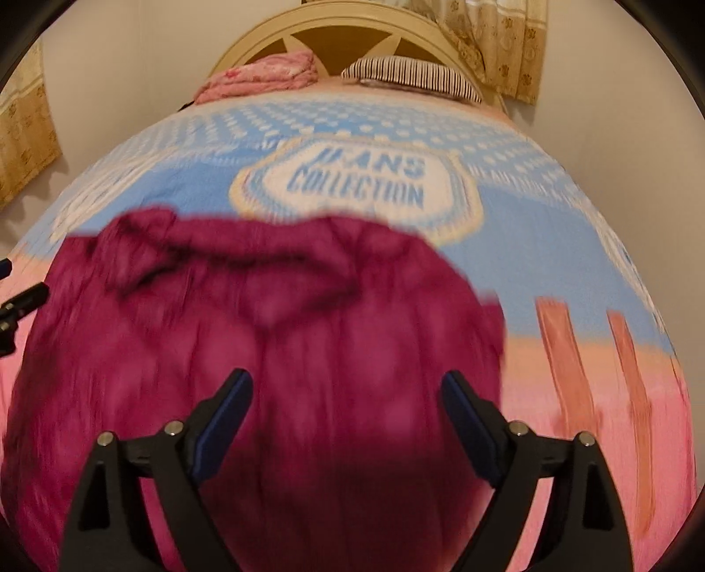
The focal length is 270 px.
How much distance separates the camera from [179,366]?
0.444 ft

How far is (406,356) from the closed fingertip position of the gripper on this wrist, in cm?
3.5

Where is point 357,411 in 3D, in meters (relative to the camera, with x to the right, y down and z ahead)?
(0.006, 0.056, 0.128)

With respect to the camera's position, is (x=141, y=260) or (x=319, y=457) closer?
(x=319, y=457)

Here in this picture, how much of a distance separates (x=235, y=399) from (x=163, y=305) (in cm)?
13.4

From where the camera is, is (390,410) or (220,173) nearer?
(390,410)

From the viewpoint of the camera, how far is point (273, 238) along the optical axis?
0.197 metres

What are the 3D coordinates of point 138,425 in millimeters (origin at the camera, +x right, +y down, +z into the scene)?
(-112, 68, 103)

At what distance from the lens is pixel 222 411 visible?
78mm

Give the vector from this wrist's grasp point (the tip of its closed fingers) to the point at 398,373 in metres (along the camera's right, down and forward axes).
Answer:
(0.027, 0.002, 0.007)

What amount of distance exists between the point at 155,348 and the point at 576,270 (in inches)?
16.70

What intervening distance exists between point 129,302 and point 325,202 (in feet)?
0.739

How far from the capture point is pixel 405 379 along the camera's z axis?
13.4 centimetres

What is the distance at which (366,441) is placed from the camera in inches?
4.69

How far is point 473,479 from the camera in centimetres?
10.2

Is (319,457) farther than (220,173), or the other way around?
(220,173)

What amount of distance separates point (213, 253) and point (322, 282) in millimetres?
97

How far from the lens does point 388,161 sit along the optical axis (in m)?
0.365

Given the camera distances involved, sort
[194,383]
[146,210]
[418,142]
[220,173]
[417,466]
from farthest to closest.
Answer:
1. [418,142]
2. [220,173]
3. [146,210]
4. [194,383]
5. [417,466]

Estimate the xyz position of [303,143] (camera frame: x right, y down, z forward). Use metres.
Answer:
(-0.070, -0.270, 0.404)

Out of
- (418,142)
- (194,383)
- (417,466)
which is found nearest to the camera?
(417,466)

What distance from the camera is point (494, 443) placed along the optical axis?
0.208ft

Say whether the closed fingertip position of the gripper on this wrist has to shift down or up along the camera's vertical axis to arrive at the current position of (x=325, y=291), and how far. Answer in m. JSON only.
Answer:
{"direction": "up", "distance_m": 0.042}

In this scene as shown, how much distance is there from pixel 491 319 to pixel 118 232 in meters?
0.334

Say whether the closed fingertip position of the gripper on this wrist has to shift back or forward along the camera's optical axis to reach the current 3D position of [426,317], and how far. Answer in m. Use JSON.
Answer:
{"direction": "forward", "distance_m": 0.024}

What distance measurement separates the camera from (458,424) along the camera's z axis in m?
0.088

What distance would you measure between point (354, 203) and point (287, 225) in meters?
0.113
